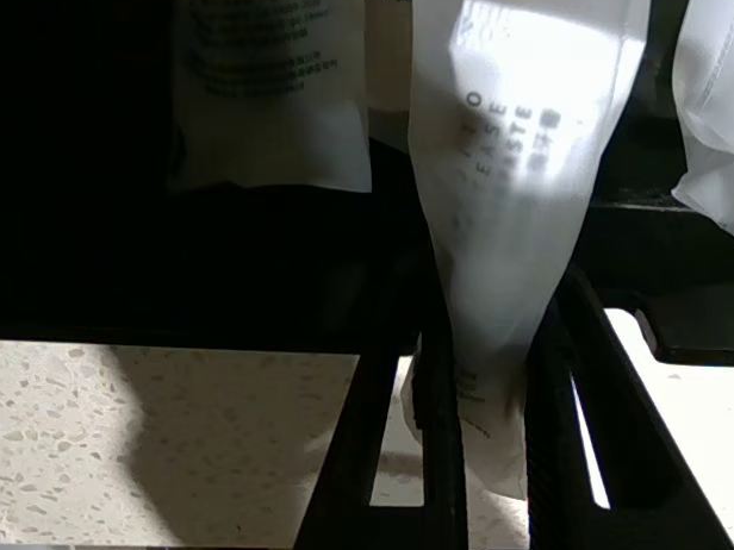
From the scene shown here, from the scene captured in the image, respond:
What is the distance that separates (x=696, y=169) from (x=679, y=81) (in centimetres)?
1.9

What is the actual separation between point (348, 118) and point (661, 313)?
0.070 metres

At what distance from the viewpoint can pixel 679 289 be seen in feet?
0.506

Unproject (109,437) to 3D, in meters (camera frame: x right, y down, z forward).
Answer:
(-0.073, 0.046, 0.223)

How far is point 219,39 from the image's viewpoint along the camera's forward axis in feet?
0.437

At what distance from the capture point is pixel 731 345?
139 millimetres

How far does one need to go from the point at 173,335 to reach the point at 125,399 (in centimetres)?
8.7

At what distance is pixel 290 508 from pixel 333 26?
0.162m

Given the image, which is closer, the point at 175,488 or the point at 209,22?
the point at 209,22

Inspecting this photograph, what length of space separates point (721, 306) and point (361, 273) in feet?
0.236

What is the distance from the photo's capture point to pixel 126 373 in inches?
8.22

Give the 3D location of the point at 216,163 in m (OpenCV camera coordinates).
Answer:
(-0.028, -0.021, 0.148)

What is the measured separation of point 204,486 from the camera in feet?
0.778

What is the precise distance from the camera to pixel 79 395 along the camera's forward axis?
8.39 inches

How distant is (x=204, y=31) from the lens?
0.133 meters

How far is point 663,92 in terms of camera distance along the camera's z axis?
149 mm

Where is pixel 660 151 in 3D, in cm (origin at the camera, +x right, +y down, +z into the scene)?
(6.1, -2.6, 16.0)

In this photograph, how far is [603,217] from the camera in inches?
6.57
